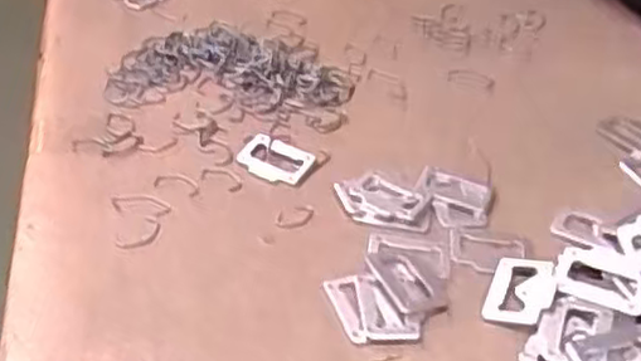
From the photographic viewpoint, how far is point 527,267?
1.779 ft

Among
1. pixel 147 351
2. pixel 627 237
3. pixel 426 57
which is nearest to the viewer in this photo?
pixel 147 351

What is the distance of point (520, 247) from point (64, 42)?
42.0cm

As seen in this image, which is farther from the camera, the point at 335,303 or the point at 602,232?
the point at 602,232

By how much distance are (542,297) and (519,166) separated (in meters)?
0.197

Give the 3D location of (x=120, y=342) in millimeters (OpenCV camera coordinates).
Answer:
(-112, 90, 477)

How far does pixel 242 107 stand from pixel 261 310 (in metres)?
0.211

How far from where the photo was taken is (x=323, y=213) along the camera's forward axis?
579 millimetres

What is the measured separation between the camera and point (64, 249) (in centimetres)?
53.3

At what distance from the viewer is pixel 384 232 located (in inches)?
22.22

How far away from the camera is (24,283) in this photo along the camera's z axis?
0.510 meters

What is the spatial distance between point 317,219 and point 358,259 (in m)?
0.047

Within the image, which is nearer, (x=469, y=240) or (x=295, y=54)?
(x=469, y=240)

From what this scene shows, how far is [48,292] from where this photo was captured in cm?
50.5

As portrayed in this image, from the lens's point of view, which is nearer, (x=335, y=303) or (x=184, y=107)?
(x=335, y=303)

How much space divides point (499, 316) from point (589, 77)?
344mm

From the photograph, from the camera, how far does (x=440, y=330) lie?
506mm

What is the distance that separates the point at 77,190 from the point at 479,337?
0.279 meters

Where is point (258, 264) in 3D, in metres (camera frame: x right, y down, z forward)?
(-0.039, 0.053, 0.538)

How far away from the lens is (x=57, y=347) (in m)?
0.467

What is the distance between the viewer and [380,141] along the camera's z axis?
0.645m

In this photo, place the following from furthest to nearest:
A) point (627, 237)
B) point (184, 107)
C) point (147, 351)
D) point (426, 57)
point (426, 57)
point (184, 107)
point (627, 237)
point (147, 351)

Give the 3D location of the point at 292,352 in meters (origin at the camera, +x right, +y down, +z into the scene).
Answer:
(-0.016, 0.097, 0.485)
